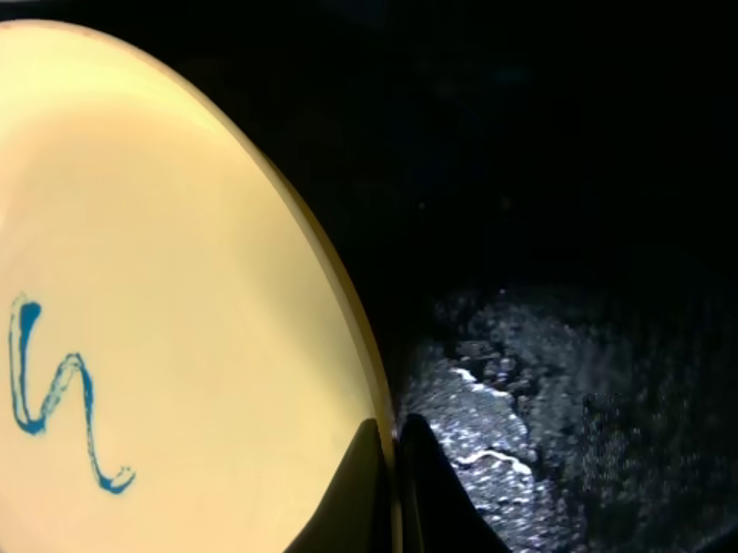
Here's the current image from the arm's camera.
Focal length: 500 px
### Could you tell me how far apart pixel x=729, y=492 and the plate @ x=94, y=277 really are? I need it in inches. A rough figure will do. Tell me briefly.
Close to 6 in.

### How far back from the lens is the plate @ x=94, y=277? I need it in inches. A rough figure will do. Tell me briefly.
Maybe 4 in.

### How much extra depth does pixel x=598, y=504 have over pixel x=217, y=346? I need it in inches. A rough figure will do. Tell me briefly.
Just about 1 in.

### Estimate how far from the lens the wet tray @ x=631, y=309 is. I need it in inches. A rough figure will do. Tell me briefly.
4 in.

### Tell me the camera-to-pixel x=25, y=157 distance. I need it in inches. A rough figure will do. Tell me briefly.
Somewhere near 4 in.

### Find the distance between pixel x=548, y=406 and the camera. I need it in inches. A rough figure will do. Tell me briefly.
Its depth is about 5 in.

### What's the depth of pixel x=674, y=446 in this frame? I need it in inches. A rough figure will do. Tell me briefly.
It's roughly 5 in from the lens.

